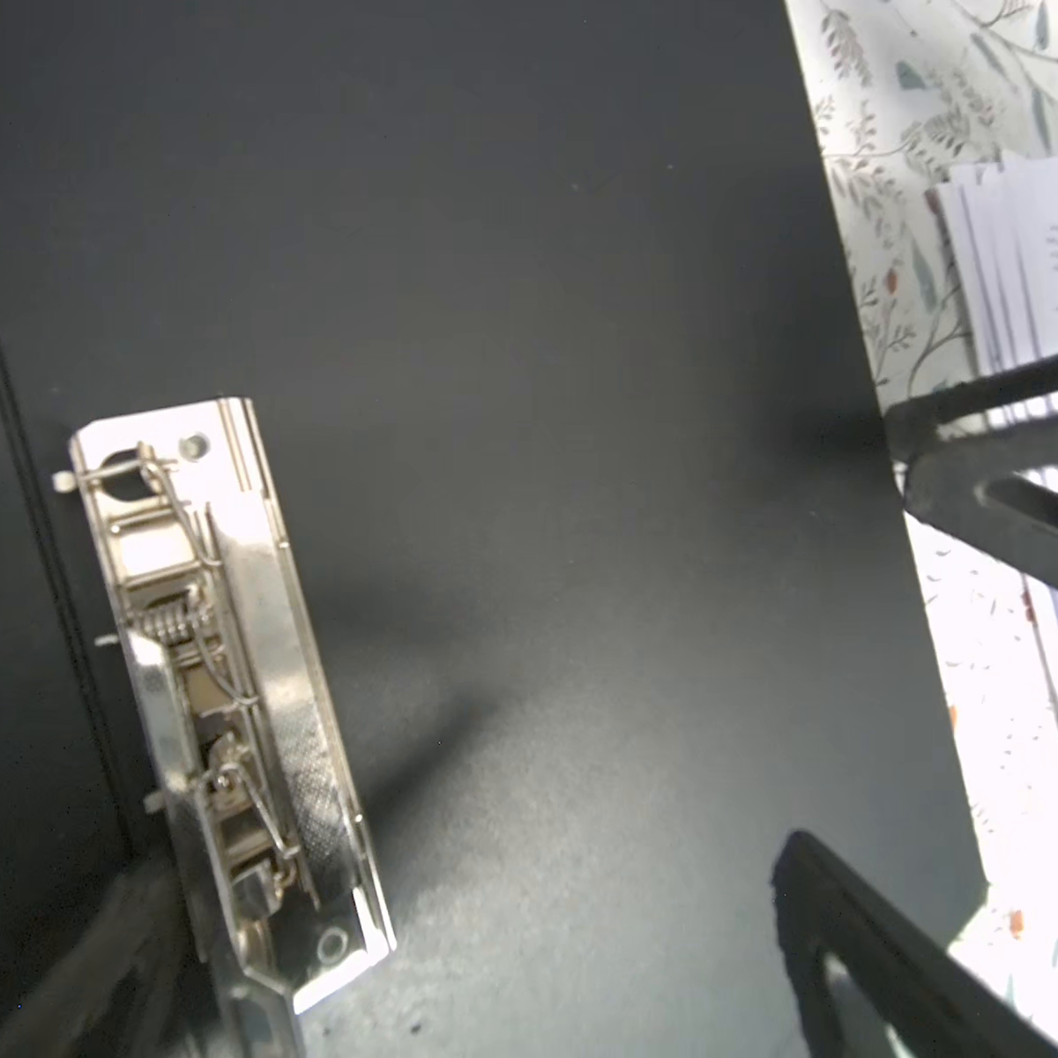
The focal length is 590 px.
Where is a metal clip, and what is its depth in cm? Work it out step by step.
Location: (173, 475)
Edges: (144, 413), (306, 1008)
Size in pixels = √((306 - 144)² + (1008 - 413)²) = 617 px
Physical size ≈ 9.4 cm
Distance from the camera = focal length × physical size / size in pixels = 590 × 9.4 / 617 = 9.0 cm
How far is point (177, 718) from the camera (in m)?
0.09
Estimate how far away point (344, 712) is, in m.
0.11
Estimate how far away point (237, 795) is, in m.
0.09
